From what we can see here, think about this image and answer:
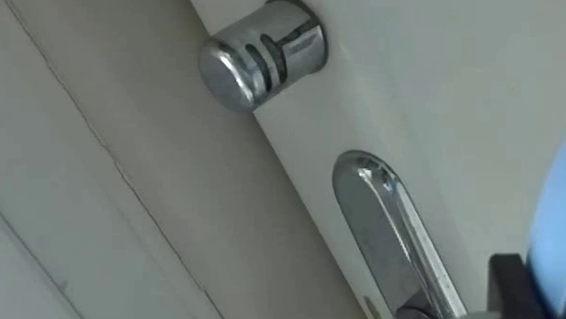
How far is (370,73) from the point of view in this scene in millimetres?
378

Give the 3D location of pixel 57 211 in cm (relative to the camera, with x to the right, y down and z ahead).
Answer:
(-12.9, 3.1, 43.6)

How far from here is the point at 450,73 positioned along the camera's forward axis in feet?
1.288

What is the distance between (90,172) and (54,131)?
31 mm

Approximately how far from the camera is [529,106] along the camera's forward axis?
16.71 inches

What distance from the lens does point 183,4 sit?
1.512 ft

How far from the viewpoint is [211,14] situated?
0.443m

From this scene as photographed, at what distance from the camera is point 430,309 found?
0.434 metres

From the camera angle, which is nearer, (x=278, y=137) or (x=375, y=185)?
(x=375, y=185)

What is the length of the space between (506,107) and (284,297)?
21.6cm

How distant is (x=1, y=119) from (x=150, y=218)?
0.103 metres

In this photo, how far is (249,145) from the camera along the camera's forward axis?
49.1 centimetres

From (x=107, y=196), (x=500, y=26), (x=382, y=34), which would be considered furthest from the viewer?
(x=107, y=196)

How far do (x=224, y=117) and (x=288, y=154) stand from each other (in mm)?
49

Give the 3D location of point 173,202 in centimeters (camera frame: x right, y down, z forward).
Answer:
(-7.0, 2.9, 47.4)

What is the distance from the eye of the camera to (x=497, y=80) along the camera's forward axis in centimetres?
41.1

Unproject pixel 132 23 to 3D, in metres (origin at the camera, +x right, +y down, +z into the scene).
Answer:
(-0.088, -0.081, 0.451)

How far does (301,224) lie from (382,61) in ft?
0.591

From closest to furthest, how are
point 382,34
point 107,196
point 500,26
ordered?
point 382,34 < point 500,26 < point 107,196

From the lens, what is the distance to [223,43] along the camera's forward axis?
360 millimetres

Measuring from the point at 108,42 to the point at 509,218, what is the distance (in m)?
0.268

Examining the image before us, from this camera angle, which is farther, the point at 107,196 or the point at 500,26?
the point at 107,196

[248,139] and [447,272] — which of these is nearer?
[447,272]
